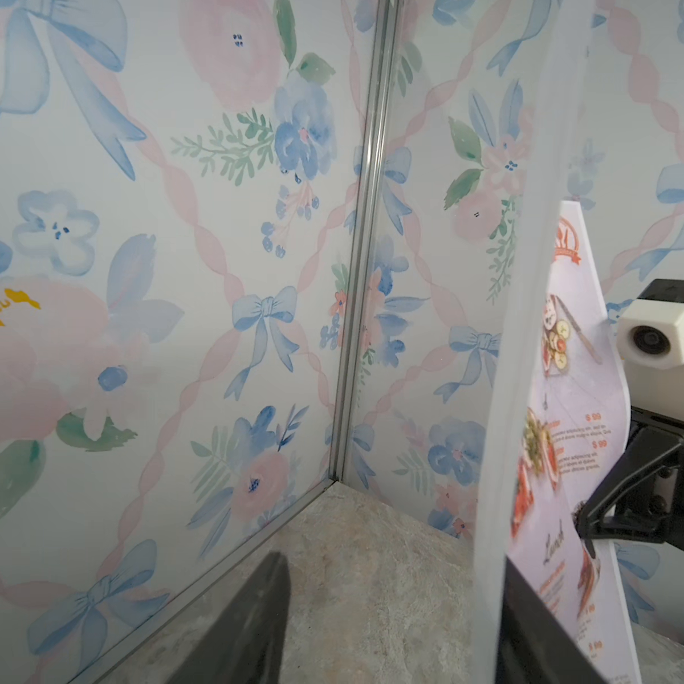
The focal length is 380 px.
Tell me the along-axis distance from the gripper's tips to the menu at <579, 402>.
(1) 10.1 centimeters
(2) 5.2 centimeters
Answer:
1
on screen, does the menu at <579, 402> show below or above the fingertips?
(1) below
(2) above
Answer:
2
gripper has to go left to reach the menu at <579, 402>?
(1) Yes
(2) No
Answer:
2
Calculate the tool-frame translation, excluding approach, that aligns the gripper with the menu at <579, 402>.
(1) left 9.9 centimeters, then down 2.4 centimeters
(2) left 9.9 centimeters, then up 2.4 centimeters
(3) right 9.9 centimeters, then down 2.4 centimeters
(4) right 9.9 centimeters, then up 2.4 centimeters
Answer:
3
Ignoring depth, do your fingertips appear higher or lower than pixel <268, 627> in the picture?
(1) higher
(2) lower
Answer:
1
